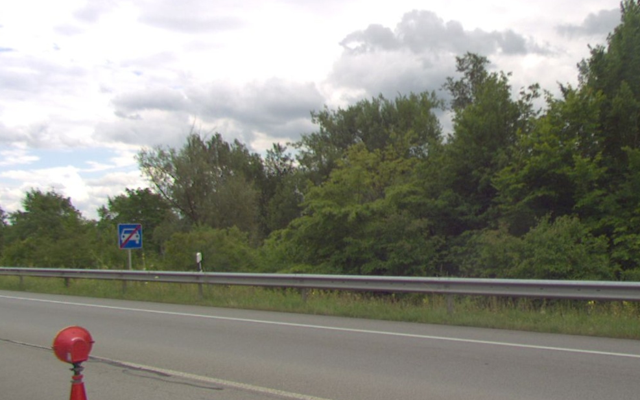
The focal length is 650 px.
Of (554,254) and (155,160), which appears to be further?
(155,160)

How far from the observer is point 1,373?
8.37 metres

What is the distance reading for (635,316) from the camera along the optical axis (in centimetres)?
1122

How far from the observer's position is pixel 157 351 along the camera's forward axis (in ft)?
31.4

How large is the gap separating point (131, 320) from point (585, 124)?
39.3ft

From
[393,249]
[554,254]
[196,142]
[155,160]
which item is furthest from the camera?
[196,142]

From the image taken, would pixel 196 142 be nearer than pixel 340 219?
No

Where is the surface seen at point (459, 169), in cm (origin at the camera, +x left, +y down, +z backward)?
(-445, -94, -2031)

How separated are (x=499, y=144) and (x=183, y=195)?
33.9 m

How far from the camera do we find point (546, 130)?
16229 millimetres

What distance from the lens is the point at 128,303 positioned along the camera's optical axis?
59.7ft

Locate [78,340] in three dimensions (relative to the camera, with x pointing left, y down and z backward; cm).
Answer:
(394, 227, -1120)

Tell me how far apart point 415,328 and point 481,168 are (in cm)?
937

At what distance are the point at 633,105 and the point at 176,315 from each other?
12.4 meters

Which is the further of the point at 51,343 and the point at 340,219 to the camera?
the point at 340,219

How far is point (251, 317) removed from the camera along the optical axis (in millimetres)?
13589

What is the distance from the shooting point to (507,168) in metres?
20.2

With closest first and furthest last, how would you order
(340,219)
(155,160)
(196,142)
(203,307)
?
(203,307)
(340,219)
(155,160)
(196,142)

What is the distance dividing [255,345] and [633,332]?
5677 millimetres

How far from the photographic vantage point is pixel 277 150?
79428 millimetres

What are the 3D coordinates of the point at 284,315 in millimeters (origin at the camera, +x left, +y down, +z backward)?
(709, 2372, -13763)

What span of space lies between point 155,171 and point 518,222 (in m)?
36.7

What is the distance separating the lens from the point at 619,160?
18.0m
